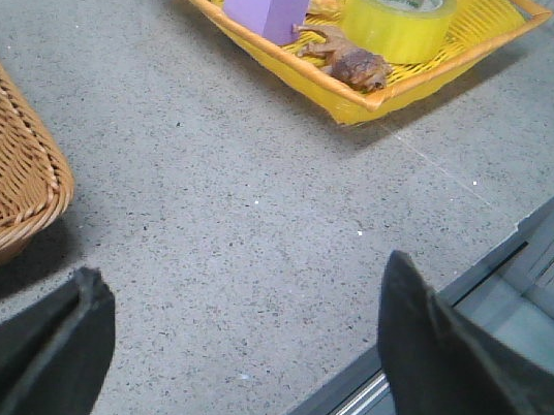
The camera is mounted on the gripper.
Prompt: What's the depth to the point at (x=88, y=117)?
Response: 16.9 inches

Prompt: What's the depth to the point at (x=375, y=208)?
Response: 15.5 inches

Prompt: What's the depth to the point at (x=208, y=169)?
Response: 15.8 inches

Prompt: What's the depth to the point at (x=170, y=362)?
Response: 11.6 inches

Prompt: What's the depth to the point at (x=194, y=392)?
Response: 11.2 inches

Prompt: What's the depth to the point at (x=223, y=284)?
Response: 13.1 inches

